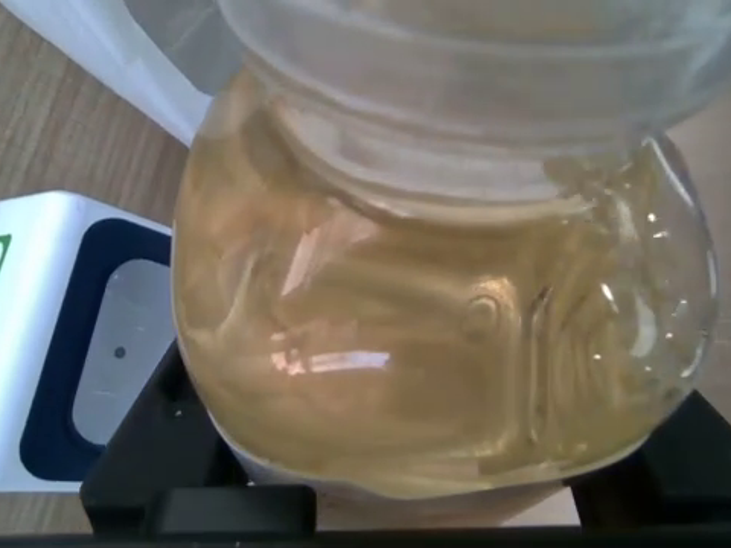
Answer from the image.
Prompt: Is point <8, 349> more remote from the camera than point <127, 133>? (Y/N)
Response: N

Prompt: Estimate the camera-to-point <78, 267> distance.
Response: Its depth is about 15.4cm.

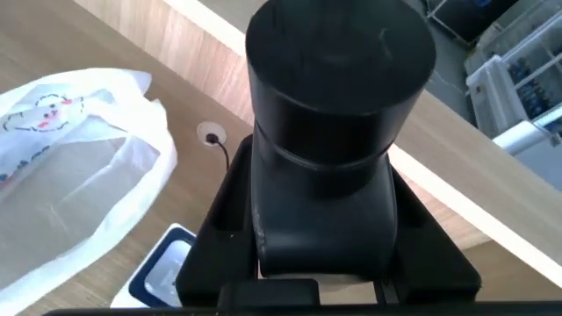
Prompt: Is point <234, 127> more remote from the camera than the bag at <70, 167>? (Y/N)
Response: Y

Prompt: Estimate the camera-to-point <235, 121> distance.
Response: Its depth is about 54.3cm.

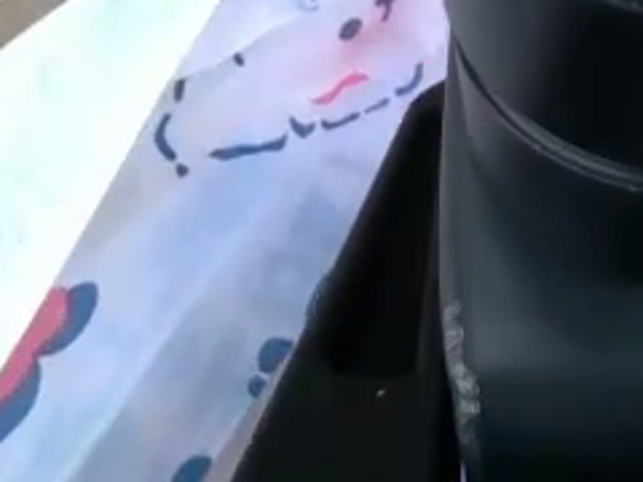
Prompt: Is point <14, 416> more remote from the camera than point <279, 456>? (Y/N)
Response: Y

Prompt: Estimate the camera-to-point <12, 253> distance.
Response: Its depth is about 12.7cm.

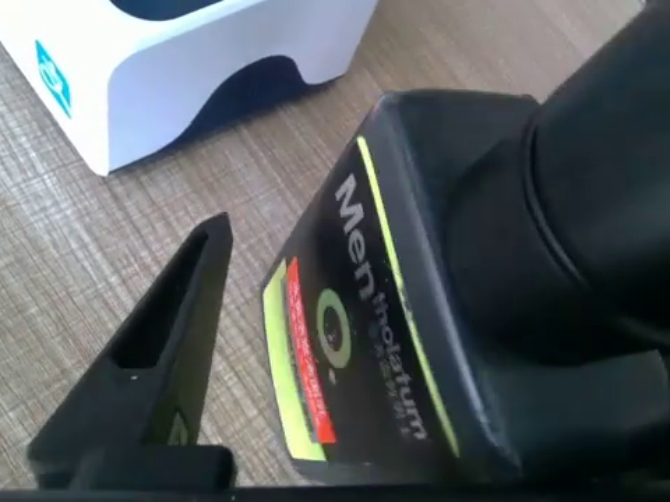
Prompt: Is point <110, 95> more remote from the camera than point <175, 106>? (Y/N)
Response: N

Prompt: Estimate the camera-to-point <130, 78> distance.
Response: Its depth is about 11.0cm.

